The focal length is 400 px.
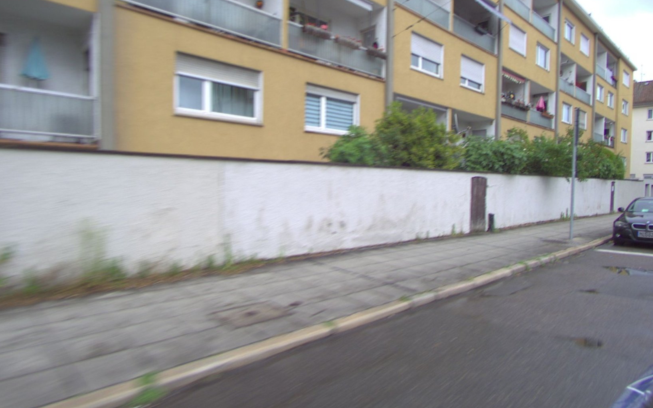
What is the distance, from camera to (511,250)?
30.1ft

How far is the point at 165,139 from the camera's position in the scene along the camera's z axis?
8796mm

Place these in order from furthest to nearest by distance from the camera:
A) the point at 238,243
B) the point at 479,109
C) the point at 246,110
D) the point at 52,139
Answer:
1. the point at 479,109
2. the point at 246,110
3. the point at 52,139
4. the point at 238,243

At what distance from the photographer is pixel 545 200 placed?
16439mm

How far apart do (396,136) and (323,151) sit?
186 cm

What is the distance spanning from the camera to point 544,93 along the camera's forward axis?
27.1 meters

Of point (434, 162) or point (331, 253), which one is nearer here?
point (331, 253)

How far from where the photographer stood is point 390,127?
10.4 meters

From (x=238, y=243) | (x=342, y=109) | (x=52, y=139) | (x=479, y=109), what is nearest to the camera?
(x=238, y=243)

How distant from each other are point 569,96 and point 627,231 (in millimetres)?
20553

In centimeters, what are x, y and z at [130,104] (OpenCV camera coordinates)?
(-413, -201, 826)

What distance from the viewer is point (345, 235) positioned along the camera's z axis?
27.4 feet

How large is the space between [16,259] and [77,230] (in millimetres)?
674

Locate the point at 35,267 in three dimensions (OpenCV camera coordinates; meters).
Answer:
(-3.44, 0.72, 4.68)

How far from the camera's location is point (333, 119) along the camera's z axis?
500 inches

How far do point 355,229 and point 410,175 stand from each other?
89.7 inches

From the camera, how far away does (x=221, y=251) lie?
6357mm

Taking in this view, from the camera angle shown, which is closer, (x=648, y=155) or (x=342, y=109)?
(x=342, y=109)

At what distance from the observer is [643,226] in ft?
36.7

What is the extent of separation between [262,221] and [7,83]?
20.1 feet

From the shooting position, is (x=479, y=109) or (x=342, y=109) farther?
(x=479, y=109)

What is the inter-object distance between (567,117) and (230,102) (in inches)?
1057

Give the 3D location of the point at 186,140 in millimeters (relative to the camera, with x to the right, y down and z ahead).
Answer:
(-3257, -1429, 9135)
